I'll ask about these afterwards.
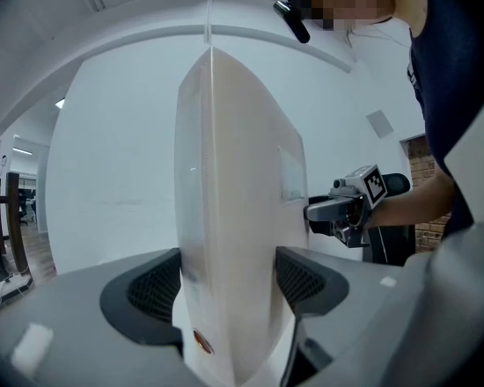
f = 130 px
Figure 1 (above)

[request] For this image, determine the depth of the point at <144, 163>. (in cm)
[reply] 46.6
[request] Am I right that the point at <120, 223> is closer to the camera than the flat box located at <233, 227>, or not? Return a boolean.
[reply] False
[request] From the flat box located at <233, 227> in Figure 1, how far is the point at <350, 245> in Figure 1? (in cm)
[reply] 27.2
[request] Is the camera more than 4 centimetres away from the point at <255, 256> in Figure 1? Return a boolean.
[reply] True
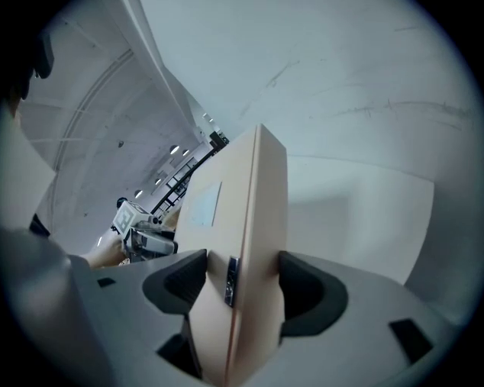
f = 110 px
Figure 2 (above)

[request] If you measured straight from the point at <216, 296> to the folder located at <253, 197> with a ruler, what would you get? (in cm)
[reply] 10.2
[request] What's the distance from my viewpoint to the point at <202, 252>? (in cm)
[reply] 10.3
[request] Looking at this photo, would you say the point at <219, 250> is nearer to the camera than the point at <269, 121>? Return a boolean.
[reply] True
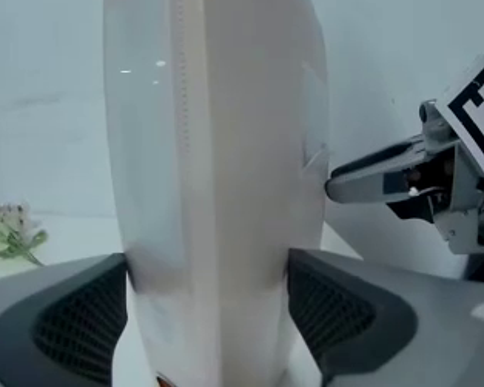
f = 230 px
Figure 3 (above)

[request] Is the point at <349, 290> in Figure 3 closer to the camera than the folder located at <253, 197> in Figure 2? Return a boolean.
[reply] True
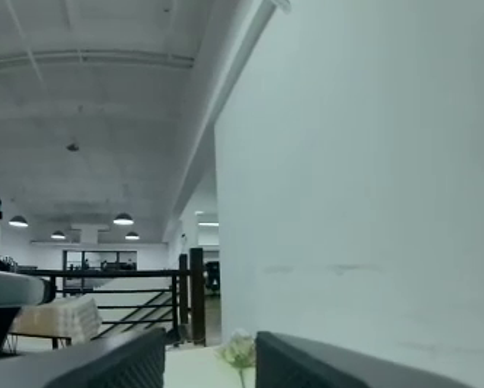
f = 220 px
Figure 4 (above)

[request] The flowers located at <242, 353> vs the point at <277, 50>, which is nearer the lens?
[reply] flowers located at <242, 353>
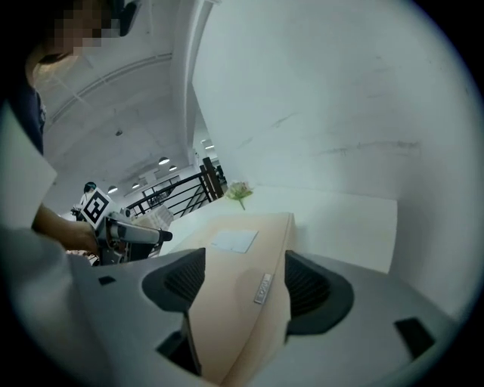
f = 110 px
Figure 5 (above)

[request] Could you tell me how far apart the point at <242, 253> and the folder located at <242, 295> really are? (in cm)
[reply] 6.5
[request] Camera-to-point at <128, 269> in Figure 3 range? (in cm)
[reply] 8.7
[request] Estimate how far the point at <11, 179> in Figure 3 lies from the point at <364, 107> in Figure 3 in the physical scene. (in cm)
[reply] 90.7
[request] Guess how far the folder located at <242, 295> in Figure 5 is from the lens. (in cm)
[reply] 10.2
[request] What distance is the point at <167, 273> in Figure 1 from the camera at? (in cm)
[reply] 6.4
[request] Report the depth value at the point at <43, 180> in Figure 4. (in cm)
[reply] 422.8
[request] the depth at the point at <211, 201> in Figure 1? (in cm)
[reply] 6.2
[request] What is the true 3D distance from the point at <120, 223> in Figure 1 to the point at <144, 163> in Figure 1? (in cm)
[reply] 29.0
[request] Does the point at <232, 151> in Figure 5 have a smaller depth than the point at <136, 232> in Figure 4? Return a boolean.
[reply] True
